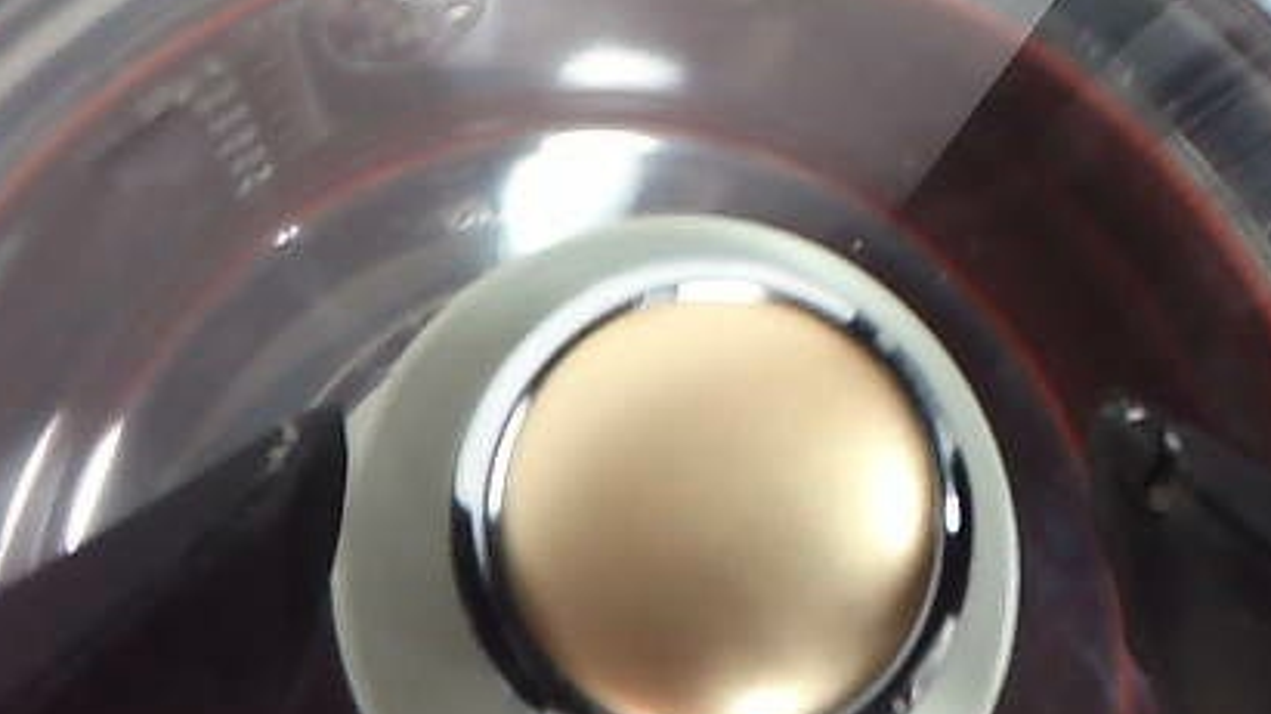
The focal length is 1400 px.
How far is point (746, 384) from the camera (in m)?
0.131
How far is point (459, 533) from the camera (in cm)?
12.7
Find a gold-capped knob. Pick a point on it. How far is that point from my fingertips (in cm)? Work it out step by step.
Where the fingertips would meet: at (721, 445), depth ≈ 13.3 cm
Gold-capped knob: at (722, 471), depth ≈ 12.8 cm
Forward = object depth - fingertip depth = 12.8 - 13.3 = -0.5 cm
Right of the fingertips ≈ 0.0 cm
Down from the fingertips ≈ 0.1 cm
Straight-line distance = √(forward² + right² + down²) = √((-0.5)² + 0.0² + 0.1²) = 0.5 cm
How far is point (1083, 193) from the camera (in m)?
0.225
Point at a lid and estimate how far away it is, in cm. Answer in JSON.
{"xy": [456, 91], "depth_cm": 22.7}
